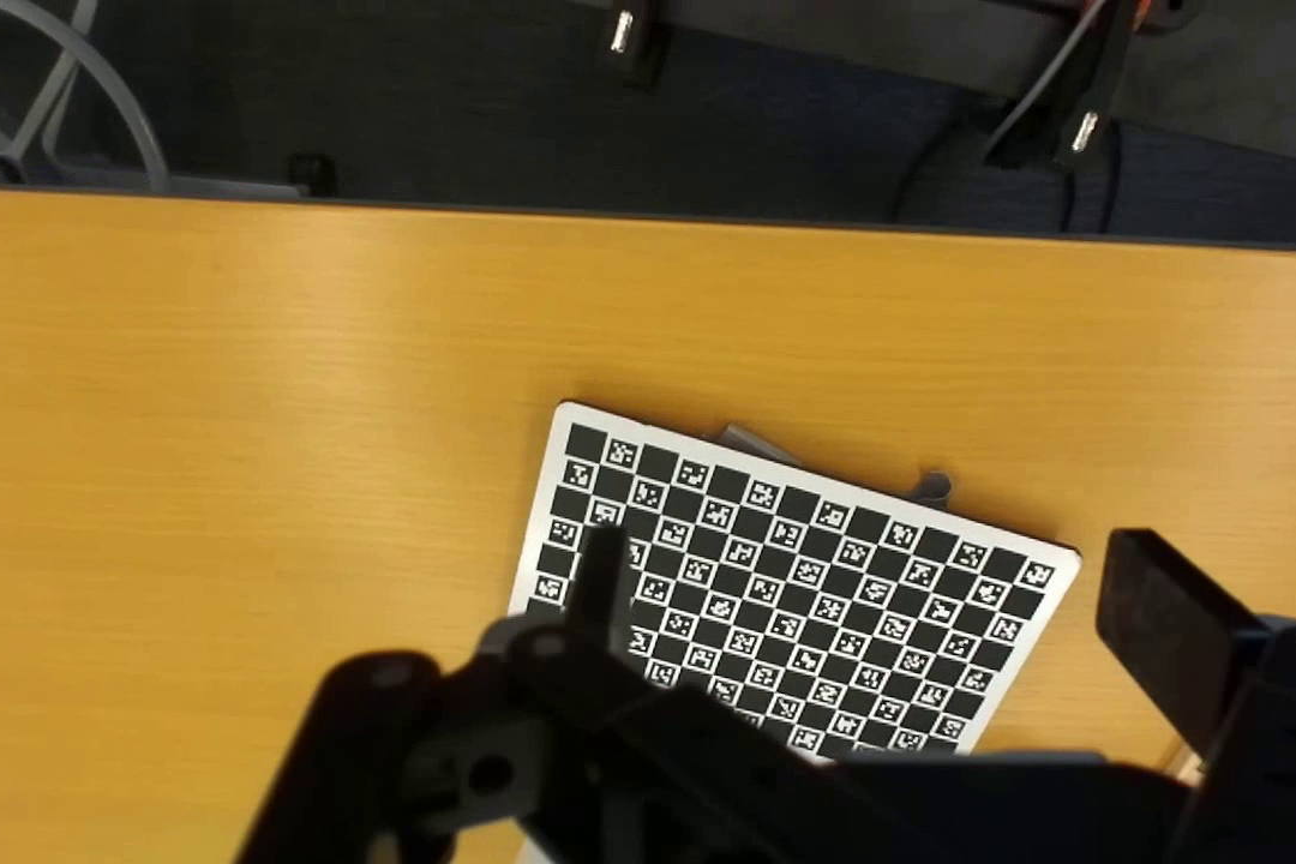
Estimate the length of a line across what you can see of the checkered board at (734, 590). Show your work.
Real span: about 29.5 cm
Endpoints: (529, 530), (1015, 674)
Apparent span = sqrt((1015 - 529)^2 + (674 - 530)^2) = 507 px
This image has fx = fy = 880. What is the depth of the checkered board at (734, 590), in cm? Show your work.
Distance from the camera = focal length * real span / apparent span = 880 * 29.5 / 507 = 51.2 cm
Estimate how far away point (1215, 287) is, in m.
0.438
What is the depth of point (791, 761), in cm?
8.7
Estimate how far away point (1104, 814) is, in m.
0.088
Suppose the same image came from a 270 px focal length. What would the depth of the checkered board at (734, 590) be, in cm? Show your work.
Distance from the camera = focal length * real span / apparent span = 270 * 29.5 / 507 = 15.7 cm
